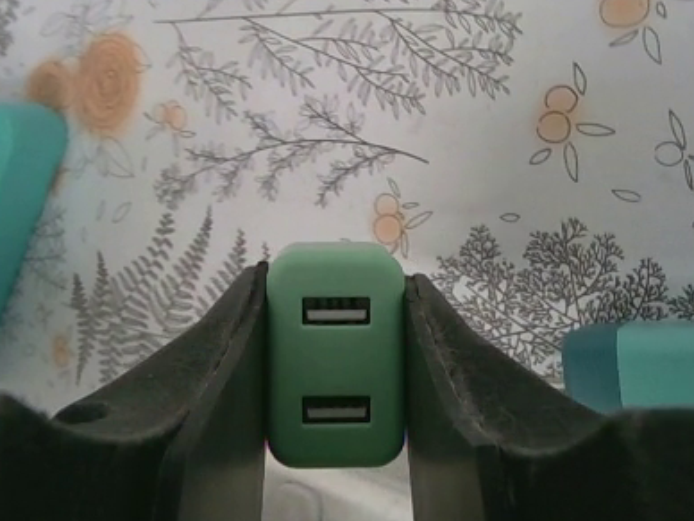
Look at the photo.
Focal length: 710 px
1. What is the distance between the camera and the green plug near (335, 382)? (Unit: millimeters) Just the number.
123
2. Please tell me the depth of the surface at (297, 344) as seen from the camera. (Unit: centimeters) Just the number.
10.4
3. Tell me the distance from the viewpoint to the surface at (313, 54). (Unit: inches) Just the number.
9.5
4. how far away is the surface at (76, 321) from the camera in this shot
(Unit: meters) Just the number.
0.316
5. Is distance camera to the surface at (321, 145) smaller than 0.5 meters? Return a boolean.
true
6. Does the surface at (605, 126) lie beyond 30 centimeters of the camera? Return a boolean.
false
